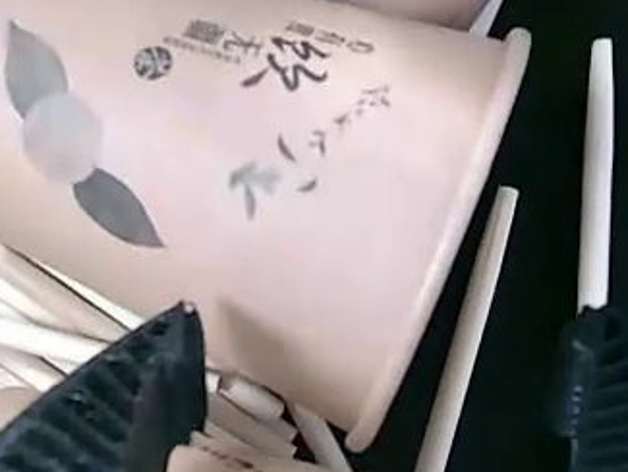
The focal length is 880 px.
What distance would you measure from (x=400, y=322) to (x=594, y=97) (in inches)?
3.45

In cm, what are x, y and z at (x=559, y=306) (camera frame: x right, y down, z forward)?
(5.0, 1.4, 18.2)

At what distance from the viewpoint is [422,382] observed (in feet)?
0.59

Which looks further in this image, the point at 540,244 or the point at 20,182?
the point at 540,244

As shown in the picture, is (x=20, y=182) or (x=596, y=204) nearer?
(x=20, y=182)

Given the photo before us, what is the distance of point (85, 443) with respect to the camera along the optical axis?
0.10 meters

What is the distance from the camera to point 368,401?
127mm

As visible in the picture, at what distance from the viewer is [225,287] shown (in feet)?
0.43

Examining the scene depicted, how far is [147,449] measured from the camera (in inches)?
4.26

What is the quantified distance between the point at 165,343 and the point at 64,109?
4.1 cm

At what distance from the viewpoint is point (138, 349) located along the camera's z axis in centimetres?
11.9

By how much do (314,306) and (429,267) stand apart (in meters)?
0.02

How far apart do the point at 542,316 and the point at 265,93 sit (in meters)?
0.09

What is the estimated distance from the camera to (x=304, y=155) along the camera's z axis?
12.4 centimetres

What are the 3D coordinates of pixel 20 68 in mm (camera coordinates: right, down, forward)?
(-46, -26, 136)

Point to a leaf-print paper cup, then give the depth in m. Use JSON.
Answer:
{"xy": [228, 180], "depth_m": 0.127}

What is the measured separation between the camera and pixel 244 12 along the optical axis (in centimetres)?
13.5
